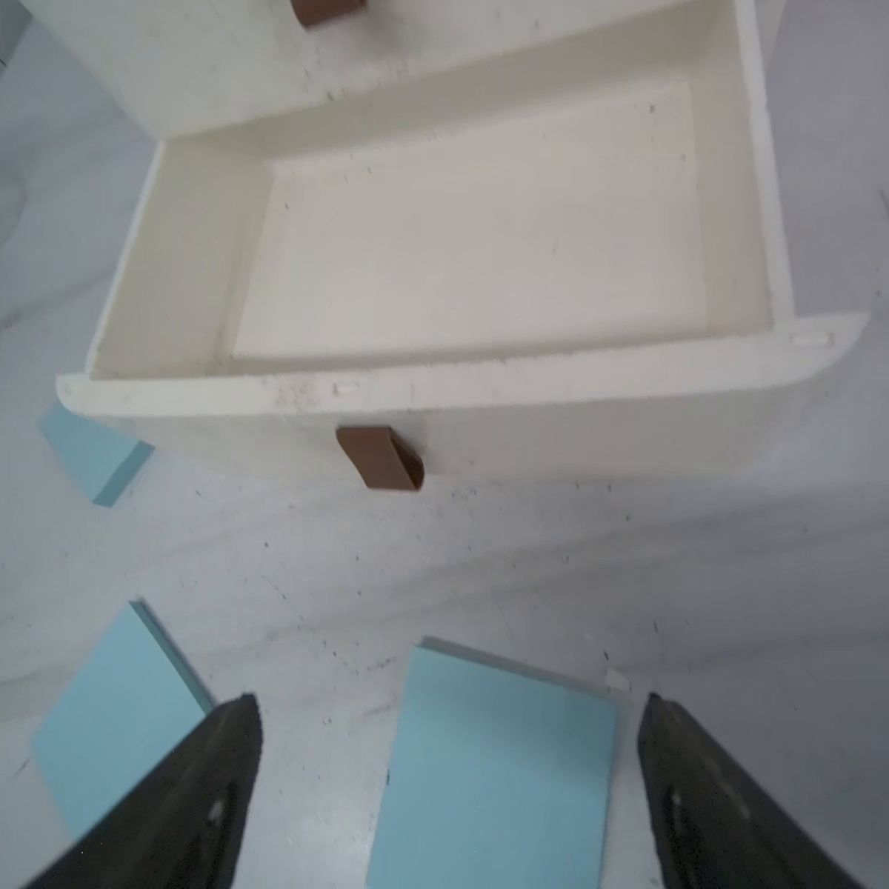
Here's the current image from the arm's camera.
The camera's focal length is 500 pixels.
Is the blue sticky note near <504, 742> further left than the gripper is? no
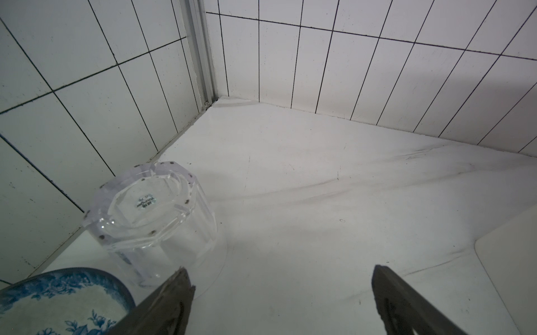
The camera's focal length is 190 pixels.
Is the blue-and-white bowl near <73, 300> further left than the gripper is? yes
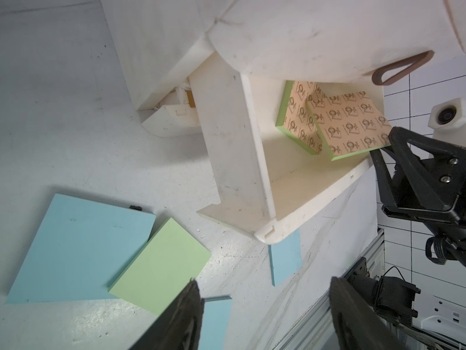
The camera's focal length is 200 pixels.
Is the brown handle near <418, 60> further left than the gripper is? no
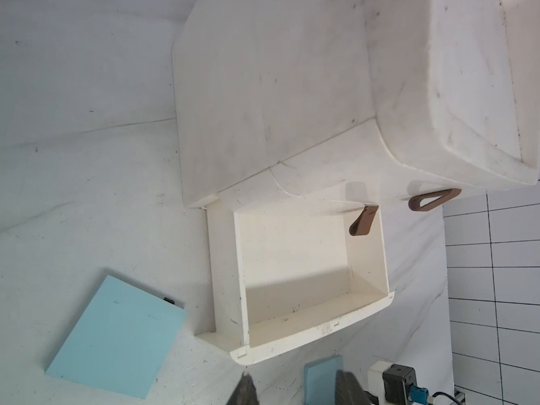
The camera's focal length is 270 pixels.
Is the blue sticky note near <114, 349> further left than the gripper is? yes
